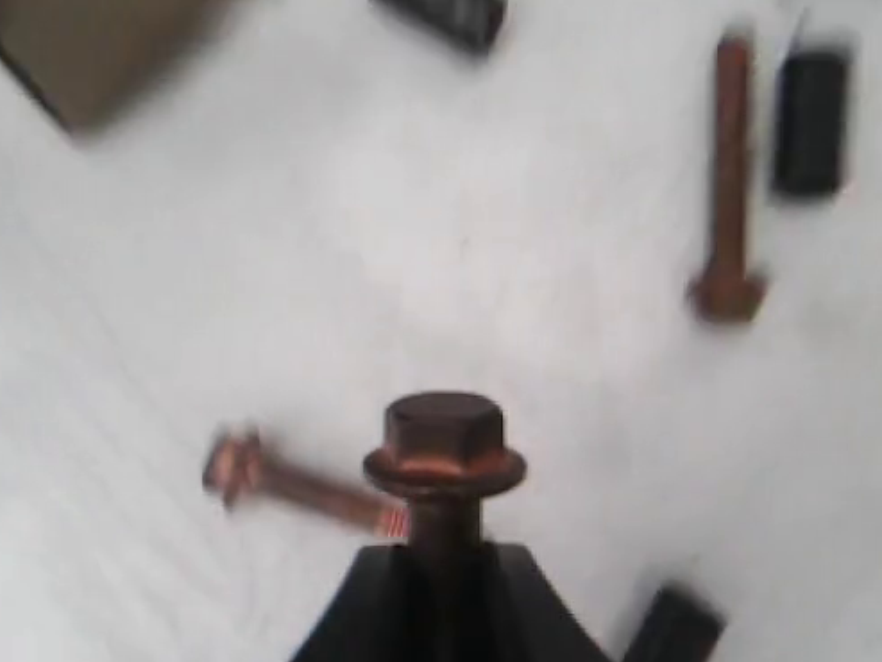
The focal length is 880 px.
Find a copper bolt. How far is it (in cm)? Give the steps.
Pixel: (727, 296)
Endpoints: (723, 323), (752, 51)
Apparent size = sqrt((752 - 723)**2 + (323 - 51)**2) = 274 px
Actual size ~ 6.7 cm
Depth = focal length * actual size / apparent size = 880 * 6.7 / 274 = 21.5 cm
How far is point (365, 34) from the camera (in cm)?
22.7
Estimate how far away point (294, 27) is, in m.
0.23
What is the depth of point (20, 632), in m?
0.22
